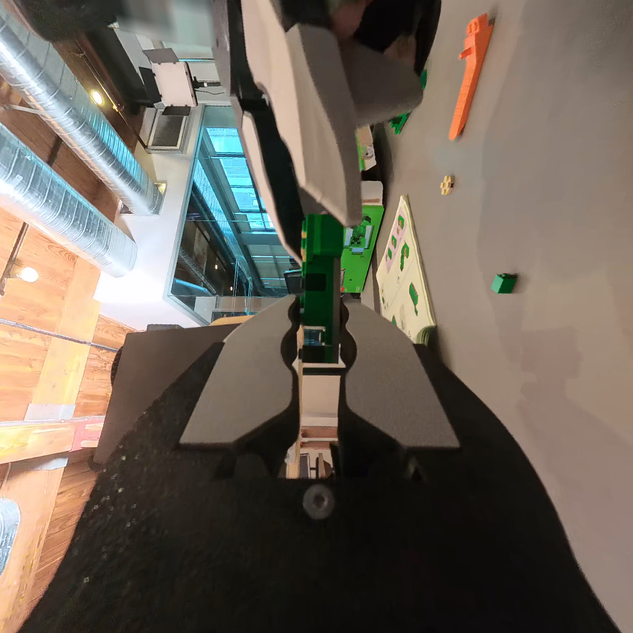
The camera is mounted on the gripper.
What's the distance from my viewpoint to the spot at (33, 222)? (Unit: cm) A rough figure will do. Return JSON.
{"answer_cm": 204}

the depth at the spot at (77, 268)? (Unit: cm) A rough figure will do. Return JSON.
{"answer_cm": 293}

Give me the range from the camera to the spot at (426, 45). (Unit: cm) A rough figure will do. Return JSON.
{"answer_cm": 13}

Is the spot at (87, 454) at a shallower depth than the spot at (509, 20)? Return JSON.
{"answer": false}

